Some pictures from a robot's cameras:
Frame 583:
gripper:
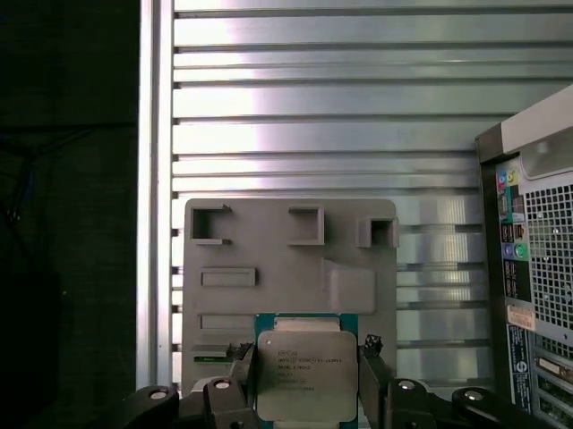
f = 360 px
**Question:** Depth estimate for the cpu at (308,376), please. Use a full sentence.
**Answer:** Measured from the camera, the cpu at (308,376) is 5.9 inches away.

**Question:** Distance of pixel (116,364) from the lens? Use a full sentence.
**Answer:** From the look of it, pixel (116,364) is 46.4 inches from the camera.

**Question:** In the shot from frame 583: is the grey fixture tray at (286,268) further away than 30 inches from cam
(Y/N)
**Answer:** N

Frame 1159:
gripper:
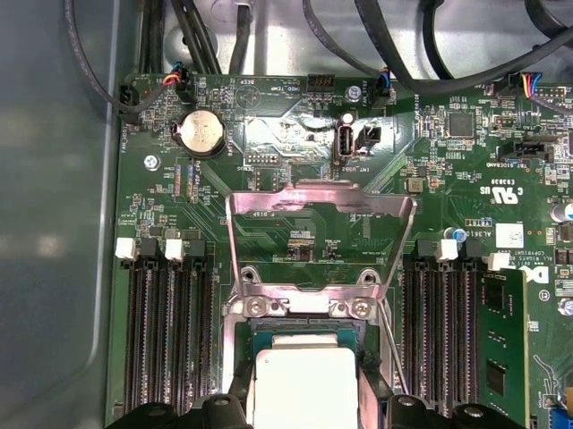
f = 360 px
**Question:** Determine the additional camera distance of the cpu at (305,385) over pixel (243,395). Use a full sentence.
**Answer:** Relative to the camera, the cpu at (305,385) is deeper than pixel (243,395) by 1.2 inches.

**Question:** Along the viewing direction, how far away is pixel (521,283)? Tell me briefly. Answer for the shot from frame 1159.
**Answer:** Along the camera's viewing axis, pixel (521,283) is 5.3 inches out.

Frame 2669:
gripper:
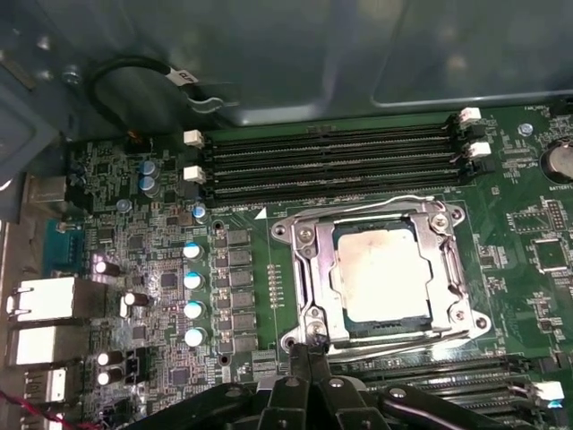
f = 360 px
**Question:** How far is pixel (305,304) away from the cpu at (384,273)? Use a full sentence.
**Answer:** The Euclidean distance from pixel (305,304) to the cpu at (384,273) measures 1.6 inches.

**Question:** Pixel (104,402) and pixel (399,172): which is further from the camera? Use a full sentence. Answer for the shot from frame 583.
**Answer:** Comparing pixel (399,172) and pixel (104,402), the more distant object is pixel (104,402).

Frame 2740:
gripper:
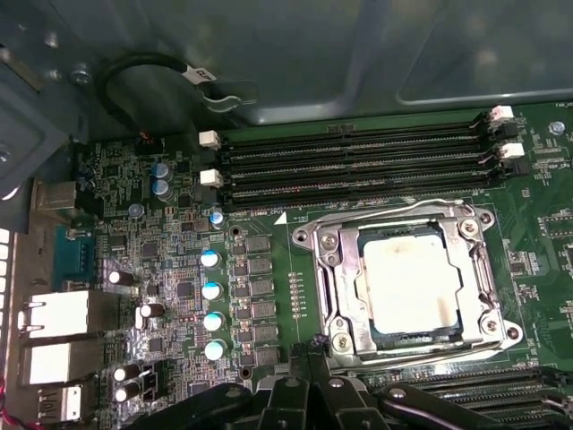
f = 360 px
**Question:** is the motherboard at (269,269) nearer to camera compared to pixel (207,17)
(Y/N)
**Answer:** N

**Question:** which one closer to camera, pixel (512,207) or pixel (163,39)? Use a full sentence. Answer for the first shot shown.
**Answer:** Of pixel (512,207) and pixel (163,39), the one in front from the camera's view is pixel (512,207).

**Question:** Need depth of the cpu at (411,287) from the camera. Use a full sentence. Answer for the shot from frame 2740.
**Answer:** The distance from the camera to the cpu at (411,287) is 6.5 inches.

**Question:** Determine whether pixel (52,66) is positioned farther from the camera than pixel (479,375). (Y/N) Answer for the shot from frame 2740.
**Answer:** N

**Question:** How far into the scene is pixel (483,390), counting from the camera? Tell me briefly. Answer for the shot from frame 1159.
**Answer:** The distance from the camera to pixel (483,390) is 6.1 inches.

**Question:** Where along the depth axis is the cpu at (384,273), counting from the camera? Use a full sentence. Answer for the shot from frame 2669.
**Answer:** The picture puts the cpu at (384,273) at a depth of 6.9 inches.

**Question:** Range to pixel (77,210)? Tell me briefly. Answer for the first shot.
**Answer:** Pixel (77,210) is at a depth of 47.7 inches.

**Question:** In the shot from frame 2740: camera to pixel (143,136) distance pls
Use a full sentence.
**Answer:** The distance between the camera and pixel (143,136) comes out to 6.9 inches.

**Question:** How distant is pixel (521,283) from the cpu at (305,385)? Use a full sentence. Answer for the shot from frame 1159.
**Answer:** Taking depth into account, the cpu at (305,385) and pixel (521,283) are 3.7 inches apart.

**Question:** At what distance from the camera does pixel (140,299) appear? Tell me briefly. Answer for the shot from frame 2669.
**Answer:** The camera is separated from pixel (140,299) by 6.8 inches.

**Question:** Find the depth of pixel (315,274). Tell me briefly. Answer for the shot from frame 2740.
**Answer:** The distance between the lens and pixel (315,274) is 6.8 inches.

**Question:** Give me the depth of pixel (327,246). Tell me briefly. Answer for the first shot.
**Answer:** Pixel (327,246) has a depth from the camera of 14.3 inches.

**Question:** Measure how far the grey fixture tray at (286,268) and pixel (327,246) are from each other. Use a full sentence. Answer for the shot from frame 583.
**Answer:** Measured in 3D, the distance from the grey fixture tray at (286,268) to pixel (327,246) is 1.9 inches.

